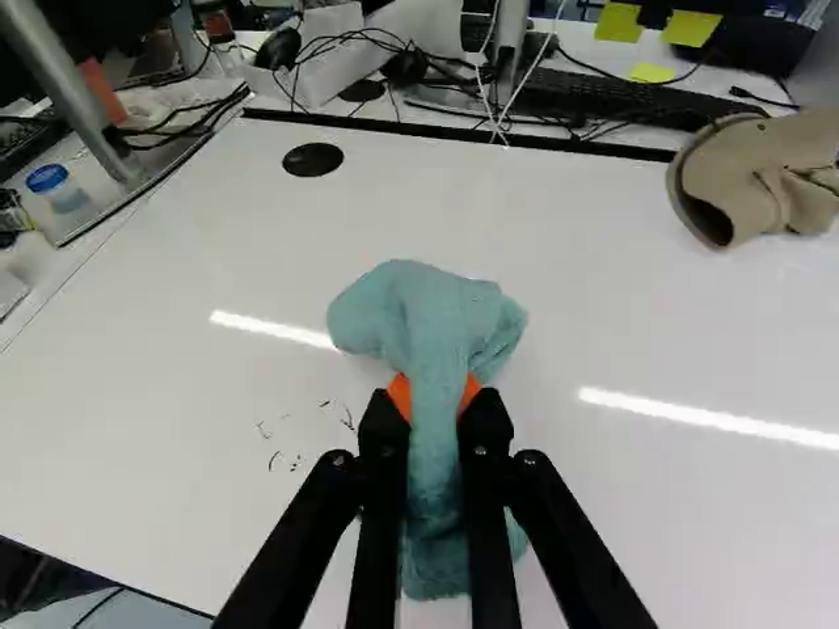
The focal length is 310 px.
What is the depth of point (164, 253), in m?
0.367
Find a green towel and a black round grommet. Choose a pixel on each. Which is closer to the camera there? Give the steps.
Green towel: pixel (426, 321), depth ≈ 14.3 cm
Black round grommet: pixel (312, 160), depth ≈ 46.4 cm
Depths: 14.3 < 46.4
Closer to the camera: green towel
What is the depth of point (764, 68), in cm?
61.7
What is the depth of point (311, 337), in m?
0.307
